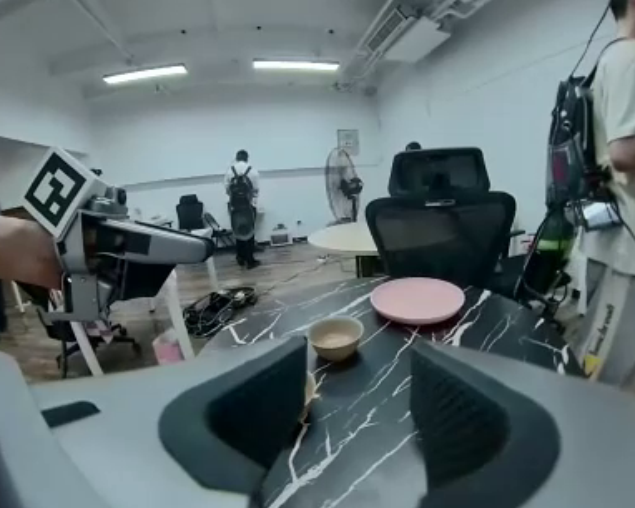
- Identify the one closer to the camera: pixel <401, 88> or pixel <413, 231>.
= pixel <413, 231>
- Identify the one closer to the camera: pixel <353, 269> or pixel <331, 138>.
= pixel <353, 269>
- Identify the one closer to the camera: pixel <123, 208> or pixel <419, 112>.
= pixel <123, 208>
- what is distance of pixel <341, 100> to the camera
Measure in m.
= 4.43
